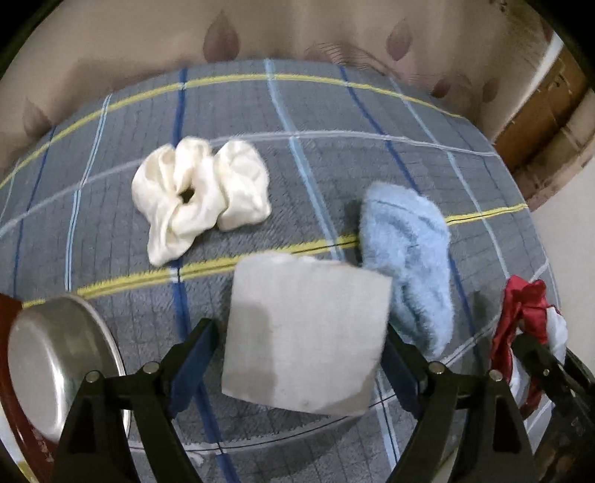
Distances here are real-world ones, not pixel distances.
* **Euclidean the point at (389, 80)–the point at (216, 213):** 37 centimetres
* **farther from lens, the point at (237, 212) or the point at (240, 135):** The point at (240, 135)
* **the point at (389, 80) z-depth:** 27 centimetres
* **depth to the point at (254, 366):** 9 centimetres
